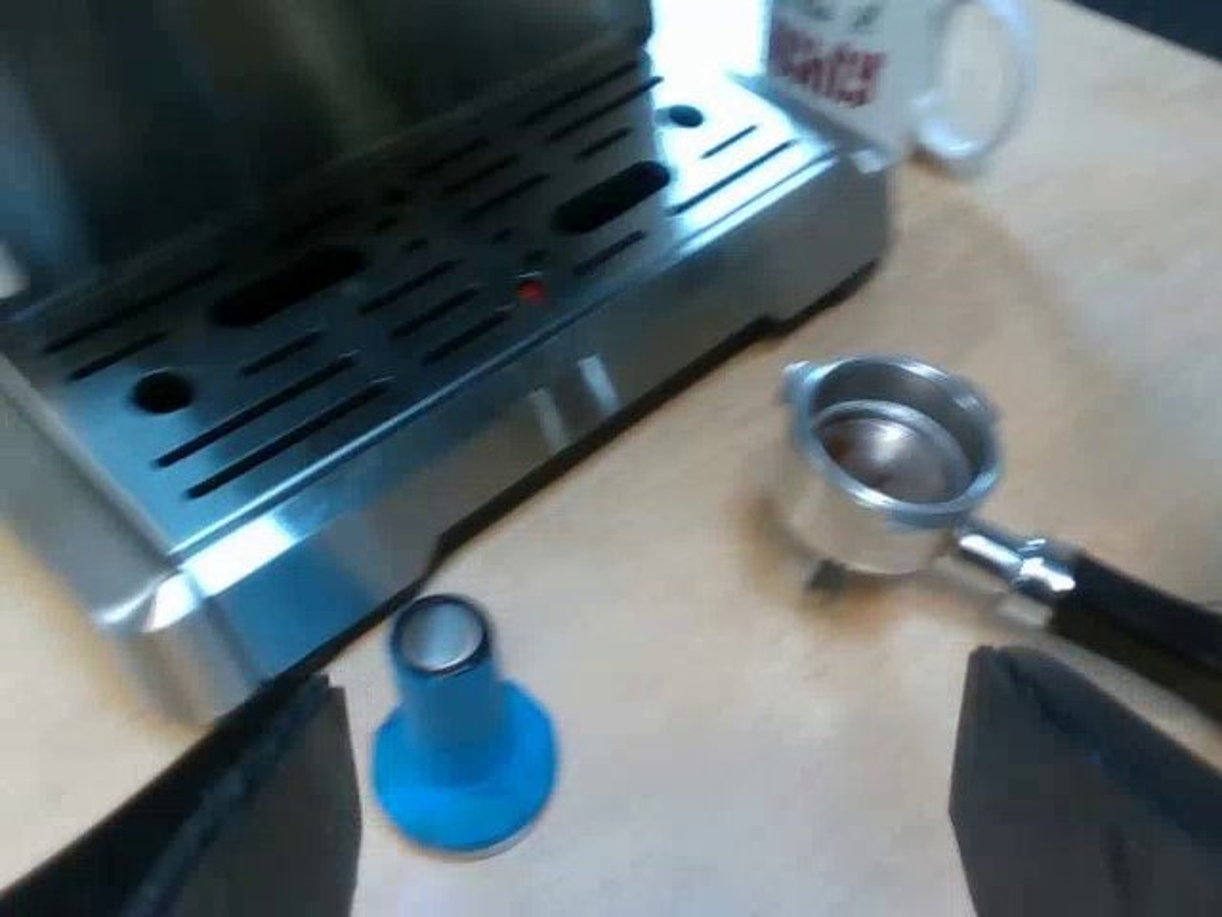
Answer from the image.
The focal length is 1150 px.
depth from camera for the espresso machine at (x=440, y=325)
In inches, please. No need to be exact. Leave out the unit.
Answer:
14
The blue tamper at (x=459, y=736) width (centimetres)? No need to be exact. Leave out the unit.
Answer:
5
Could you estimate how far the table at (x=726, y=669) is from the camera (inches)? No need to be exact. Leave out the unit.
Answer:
14
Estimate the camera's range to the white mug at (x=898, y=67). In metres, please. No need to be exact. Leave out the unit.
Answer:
0.48
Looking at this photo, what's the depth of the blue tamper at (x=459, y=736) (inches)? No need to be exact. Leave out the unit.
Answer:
11
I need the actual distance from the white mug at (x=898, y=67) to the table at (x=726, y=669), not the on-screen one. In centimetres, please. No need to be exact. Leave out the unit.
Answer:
28
